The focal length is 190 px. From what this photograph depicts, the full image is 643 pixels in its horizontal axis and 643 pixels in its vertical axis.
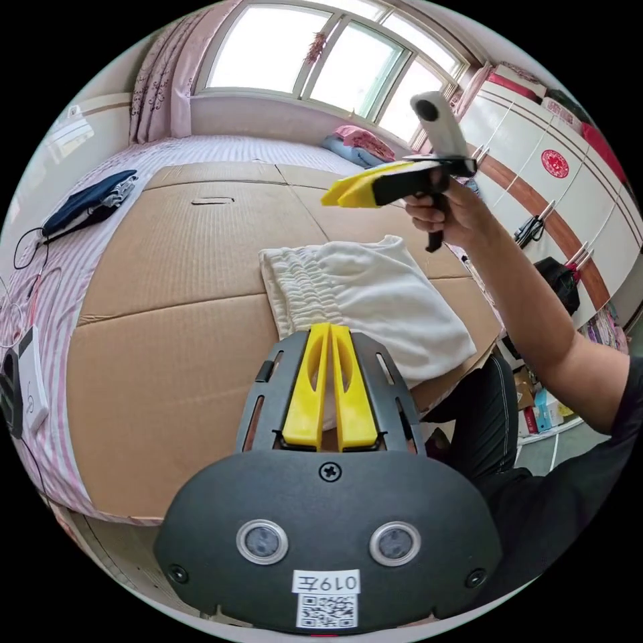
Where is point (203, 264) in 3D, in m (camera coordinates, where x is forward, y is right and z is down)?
(0.320, -0.240, -0.123)

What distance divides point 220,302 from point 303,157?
1.549 m

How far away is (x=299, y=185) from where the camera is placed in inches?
27.10

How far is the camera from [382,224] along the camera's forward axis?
718mm

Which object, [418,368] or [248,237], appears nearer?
[418,368]

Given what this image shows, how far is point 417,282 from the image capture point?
17.42 inches

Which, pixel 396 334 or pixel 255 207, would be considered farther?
pixel 255 207

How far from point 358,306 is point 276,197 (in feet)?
1.715

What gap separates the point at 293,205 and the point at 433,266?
588 mm

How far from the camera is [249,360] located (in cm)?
26.0

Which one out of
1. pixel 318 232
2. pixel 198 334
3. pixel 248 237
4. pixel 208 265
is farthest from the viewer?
pixel 318 232

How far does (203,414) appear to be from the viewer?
20.0cm

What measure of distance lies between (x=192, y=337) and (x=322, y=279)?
0.807 ft

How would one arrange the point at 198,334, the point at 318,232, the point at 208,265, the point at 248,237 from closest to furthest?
1. the point at 198,334
2. the point at 208,265
3. the point at 248,237
4. the point at 318,232

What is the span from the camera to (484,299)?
30.62 inches

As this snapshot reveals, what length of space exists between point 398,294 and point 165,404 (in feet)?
1.501

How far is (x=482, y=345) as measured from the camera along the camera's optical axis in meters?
0.529

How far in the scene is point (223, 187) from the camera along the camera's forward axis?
20.12 inches

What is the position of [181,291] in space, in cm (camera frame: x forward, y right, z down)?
(27.5, -25.5, -6.2)

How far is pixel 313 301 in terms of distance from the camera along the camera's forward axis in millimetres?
320

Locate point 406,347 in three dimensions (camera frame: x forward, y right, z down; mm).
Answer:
(313, 146, 36)

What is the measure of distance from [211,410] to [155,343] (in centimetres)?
13.8

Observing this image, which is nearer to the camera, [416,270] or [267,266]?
[267,266]
